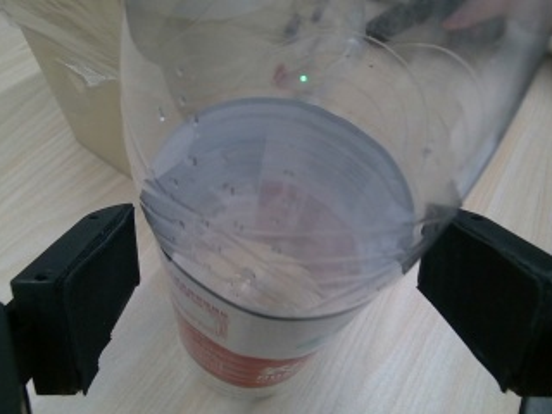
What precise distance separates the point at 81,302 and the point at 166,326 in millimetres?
131

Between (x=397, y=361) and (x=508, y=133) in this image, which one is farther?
(x=508, y=133)

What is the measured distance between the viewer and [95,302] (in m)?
0.075

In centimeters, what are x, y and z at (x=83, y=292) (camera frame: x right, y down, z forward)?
(-3.7, 1.7, 7.0)

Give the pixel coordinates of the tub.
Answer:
(76, 95)

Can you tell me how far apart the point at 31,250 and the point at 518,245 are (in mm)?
229

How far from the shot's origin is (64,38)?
0.524 feet

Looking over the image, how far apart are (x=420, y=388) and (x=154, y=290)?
14.5 centimetres

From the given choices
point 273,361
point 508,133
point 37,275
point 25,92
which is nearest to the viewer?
point 37,275

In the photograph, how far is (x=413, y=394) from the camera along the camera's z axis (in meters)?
0.187

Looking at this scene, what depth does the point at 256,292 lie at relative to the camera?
89 mm

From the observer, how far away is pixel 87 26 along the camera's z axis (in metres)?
0.145

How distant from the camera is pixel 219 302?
3.54 inches

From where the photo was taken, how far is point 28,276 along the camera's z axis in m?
0.063

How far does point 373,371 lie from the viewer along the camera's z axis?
19.1 cm

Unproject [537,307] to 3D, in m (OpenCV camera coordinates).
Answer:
(0.046, 0.018, 0.069)

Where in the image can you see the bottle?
[276, 233]

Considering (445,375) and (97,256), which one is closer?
(97,256)
